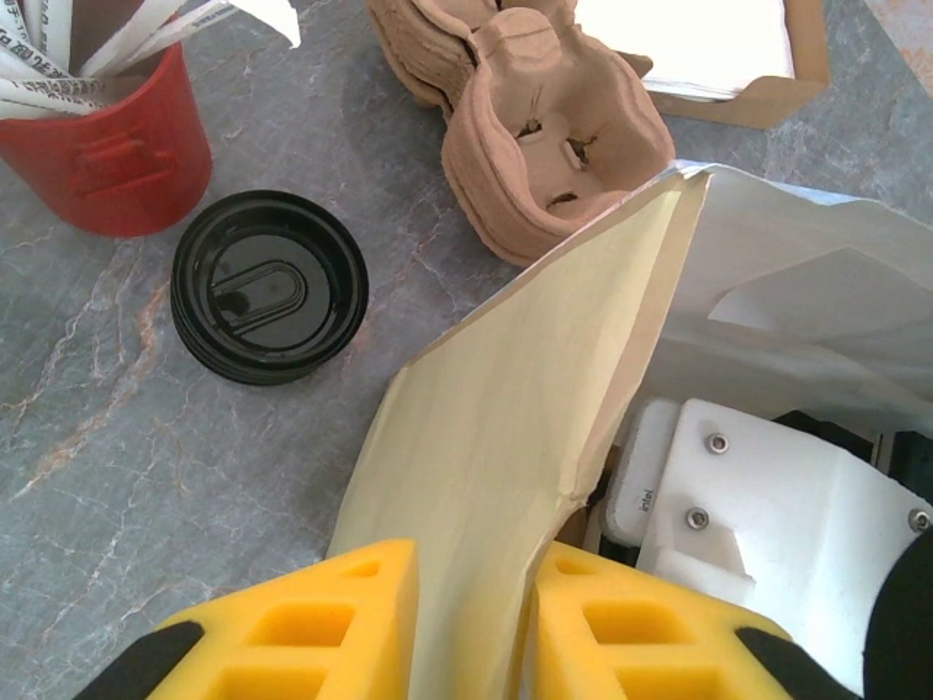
Of the black lid at (x=270, y=285) or the red cup at (x=124, y=168), which would a right-moving sweep hit last?

The black lid

To retreat from the cardboard box at (x=773, y=98), should a gripper at the image's centre head left or right in the picture?

Left

If this image were projected onto a thin translucent screen, which side of the black lid at (x=270, y=285) would the red cup at (x=124, y=168) seem to be on, left or right, to someone standing beside the projector?

Left

